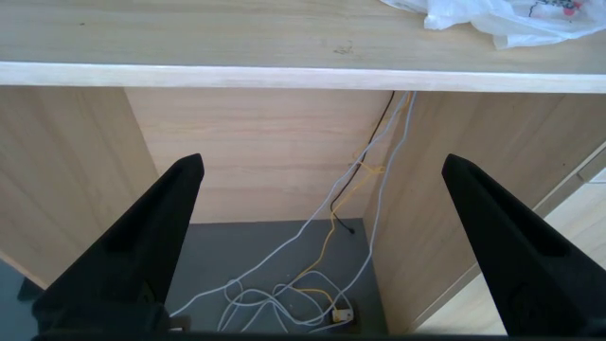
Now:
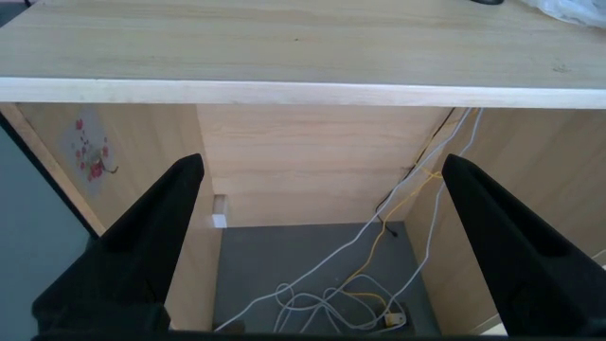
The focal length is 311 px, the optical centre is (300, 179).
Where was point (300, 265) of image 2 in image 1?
[251, 261]
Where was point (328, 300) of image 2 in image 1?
[276, 296]
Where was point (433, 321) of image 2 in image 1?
[381, 318]
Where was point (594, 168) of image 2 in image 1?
[491, 159]
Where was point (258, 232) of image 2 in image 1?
[212, 228]
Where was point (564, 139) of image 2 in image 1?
[470, 131]
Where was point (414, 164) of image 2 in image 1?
[361, 160]
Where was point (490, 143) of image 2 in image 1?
[419, 137]
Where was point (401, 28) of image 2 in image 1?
[191, 13]
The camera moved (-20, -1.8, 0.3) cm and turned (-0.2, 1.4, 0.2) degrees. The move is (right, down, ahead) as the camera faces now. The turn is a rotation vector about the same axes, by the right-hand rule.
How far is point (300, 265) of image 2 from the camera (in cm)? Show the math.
In image 1: (251, 261)
Lens distortion: small
Without the rotation = (251, 261) rotated by (0.2, -1.4, -0.2) degrees = (244, 260)
Disparity in x = 244 - 300 = -56 px
Pixels from centre = 244 - 300 = -56 px
Depth = (focal length * move right - pixels from centre * move ahead) / disparity = (311 * (-20) - (-56) * 0.3) / (-56) = (-6220 - (-16.8)) / (-56) = -6203.2 / (-56) = 110.8 cm
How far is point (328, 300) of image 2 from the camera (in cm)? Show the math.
In image 1: (276, 296)
Lens distortion: small
Without the rotation = (276, 296) rotated by (0.2, -1.4, -0.2) degrees = (269, 295)
Disparity in x = 269 - 328 = -59 px
Pixels from centre = 269 - 300 = -31 px
Depth = (focal length * move right - pixels from centre * move ahead) / disparity = (311 * (-20) - (-31) * 0.3) / (-59) = (-6220 - (-9.3)) / (-59) = -6210.7 / (-59) = 105.3 cm
